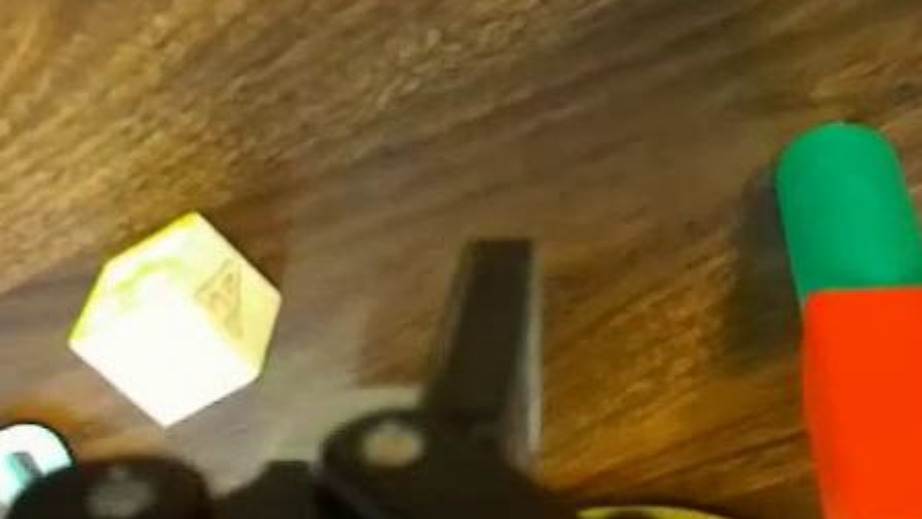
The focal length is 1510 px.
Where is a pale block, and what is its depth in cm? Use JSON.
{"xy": [180, 307], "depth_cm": 33.1}
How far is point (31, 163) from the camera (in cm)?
33.9
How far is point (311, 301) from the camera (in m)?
0.366
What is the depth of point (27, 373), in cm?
37.5
